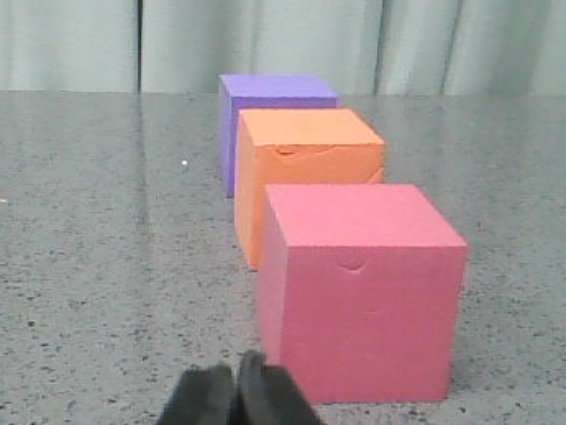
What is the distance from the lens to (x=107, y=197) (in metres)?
0.453

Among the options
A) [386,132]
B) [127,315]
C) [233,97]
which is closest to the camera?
[127,315]

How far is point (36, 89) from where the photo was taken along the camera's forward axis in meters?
0.689

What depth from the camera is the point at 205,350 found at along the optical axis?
30.5cm

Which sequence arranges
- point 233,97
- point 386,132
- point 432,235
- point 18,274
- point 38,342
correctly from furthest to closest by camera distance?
point 386,132
point 233,97
point 18,274
point 38,342
point 432,235

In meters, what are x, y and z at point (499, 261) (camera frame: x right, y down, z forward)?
(0.105, 0.024, 0.401)

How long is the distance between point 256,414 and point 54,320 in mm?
236

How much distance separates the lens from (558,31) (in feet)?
2.496

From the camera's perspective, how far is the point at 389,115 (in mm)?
663

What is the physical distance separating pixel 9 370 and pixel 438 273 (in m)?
0.155

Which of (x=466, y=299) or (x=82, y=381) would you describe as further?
(x=466, y=299)

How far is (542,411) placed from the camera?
283 millimetres

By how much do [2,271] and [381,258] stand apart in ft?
0.616

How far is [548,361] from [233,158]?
211mm

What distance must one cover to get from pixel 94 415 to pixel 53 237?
0.155 m

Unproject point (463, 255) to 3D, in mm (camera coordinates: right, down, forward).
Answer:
(58, 14, 263)

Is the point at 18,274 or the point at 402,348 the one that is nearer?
the point at 402,348

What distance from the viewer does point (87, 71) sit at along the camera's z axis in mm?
689

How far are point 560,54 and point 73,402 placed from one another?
24.92 inches

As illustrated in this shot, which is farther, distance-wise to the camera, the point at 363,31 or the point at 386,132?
the point at 363,31

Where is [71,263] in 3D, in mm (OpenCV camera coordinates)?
(-99, 24, 370)

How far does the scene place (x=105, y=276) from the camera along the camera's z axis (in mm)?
359

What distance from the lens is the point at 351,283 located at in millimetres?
262
